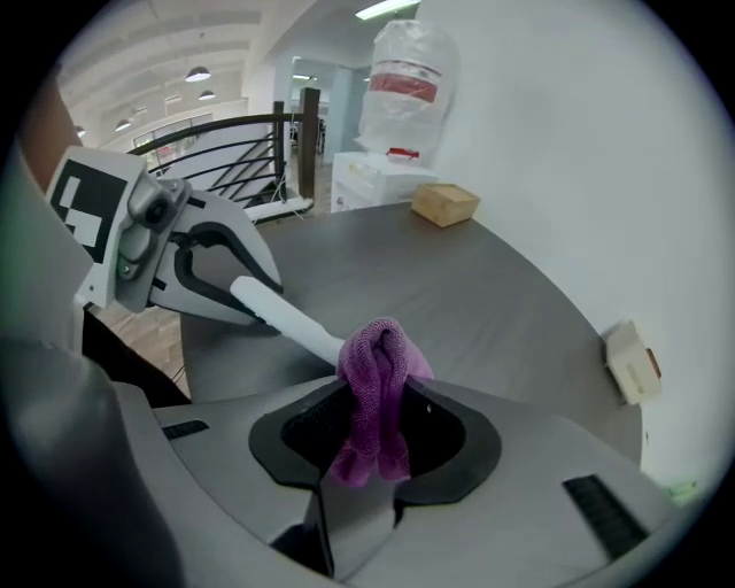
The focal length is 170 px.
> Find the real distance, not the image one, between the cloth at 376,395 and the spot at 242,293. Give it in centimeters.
About 12.8 centimeters, straight-line.
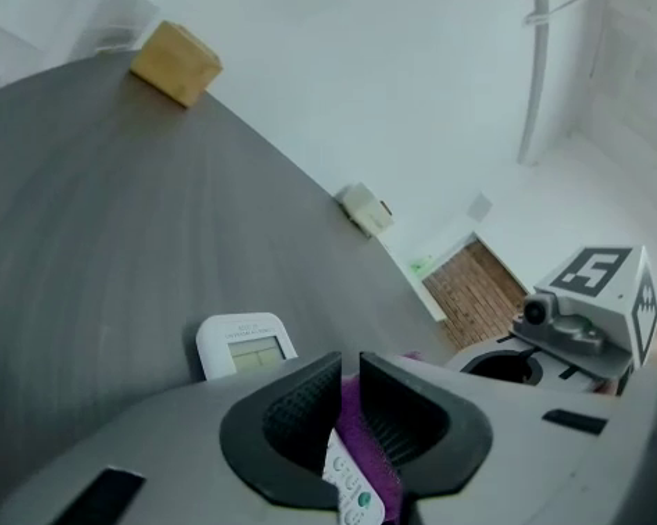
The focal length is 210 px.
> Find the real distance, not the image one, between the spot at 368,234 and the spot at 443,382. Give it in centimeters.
About 79.9 centimeters, straight-line.
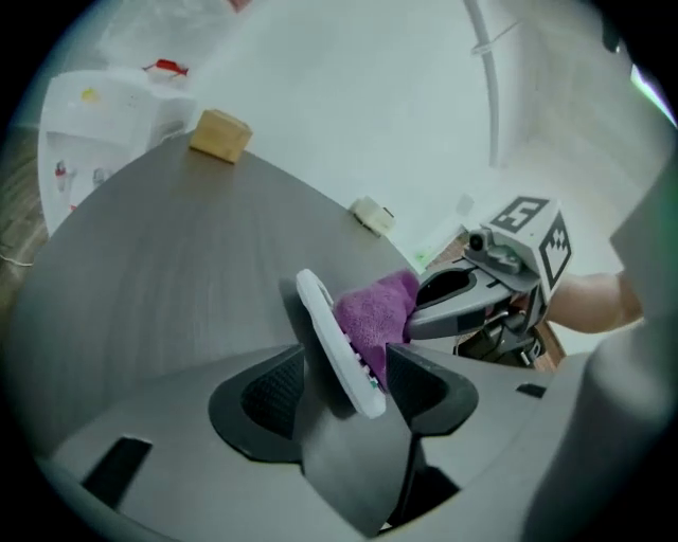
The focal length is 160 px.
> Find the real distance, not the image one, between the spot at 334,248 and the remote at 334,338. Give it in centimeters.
About 22.5 centimeters, straight-line.
